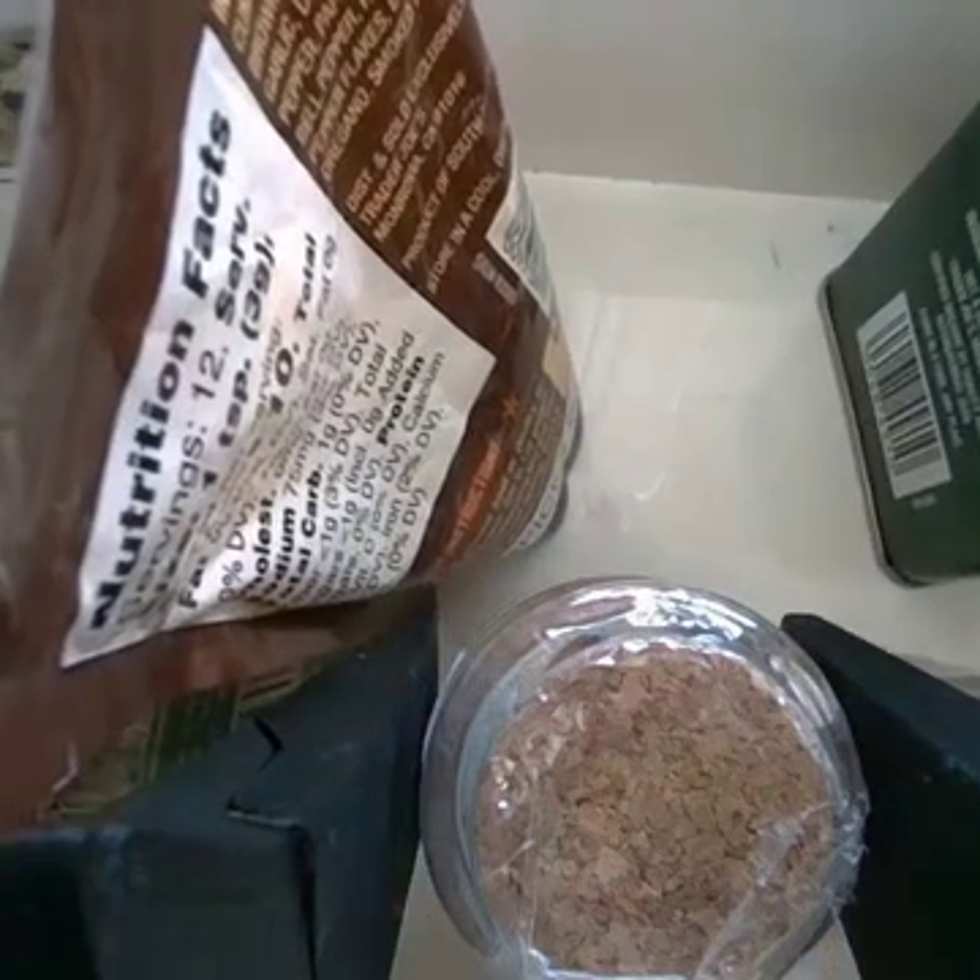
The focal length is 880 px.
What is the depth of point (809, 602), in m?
0.155
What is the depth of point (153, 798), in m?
0.062
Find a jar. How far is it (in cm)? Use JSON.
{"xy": [646, 798], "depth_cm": 7.2}
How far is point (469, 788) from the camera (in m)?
0.074
